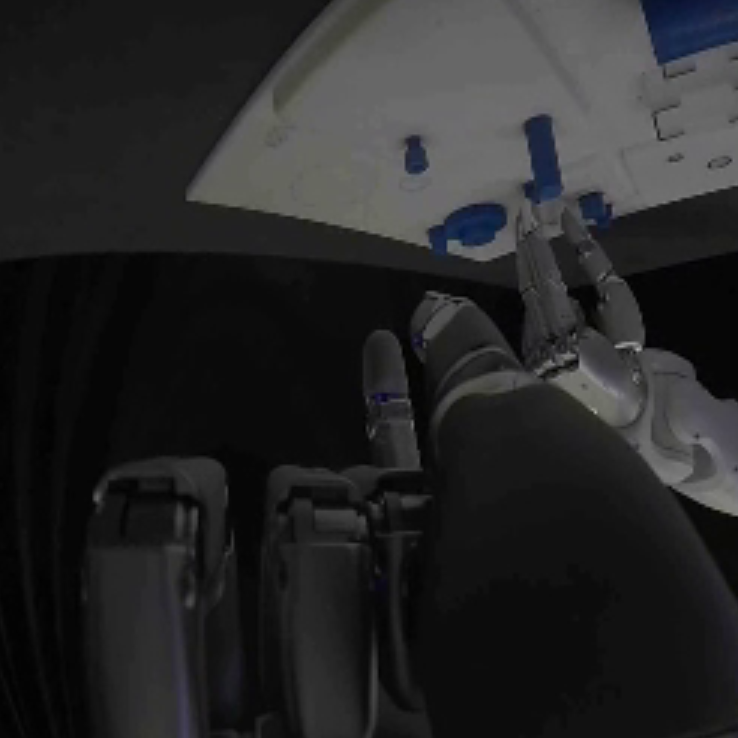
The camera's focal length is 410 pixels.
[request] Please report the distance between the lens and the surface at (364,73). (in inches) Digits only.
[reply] 6.9
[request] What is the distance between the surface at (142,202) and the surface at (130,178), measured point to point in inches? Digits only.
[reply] 1.2
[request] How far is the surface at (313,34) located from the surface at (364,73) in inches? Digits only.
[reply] 1.1
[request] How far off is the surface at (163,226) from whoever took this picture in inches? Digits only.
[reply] 12.4
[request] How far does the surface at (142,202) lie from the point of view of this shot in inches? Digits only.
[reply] 10.8
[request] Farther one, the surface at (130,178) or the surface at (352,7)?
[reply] surface at (130,178)
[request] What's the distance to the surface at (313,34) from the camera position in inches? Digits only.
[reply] 6.6
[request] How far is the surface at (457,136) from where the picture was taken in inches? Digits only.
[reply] 9.1
